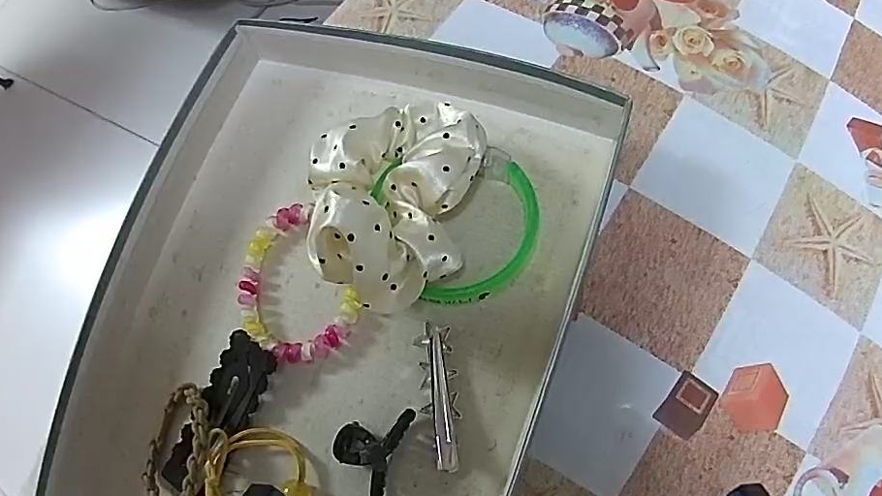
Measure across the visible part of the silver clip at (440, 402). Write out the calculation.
Physical size: about 6.2 cm
Edge pixels: (435, 326), (445, 472)
Apparent size = sqrt((445 - 435)^2 + (472 - 326)^2) = 146 px
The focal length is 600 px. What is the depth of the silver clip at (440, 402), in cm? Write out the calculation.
Depth = focal length * physical size / apparent size = 600 * 6.2 / 146 = 25.5 cm
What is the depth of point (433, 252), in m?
0.23
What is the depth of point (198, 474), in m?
0.24
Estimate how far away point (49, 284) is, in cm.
91.1
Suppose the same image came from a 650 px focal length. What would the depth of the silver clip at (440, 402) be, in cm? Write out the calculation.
Depth = focal length * physical size / apparent size = 650 * 6.2 / 146 = 27.6 cm
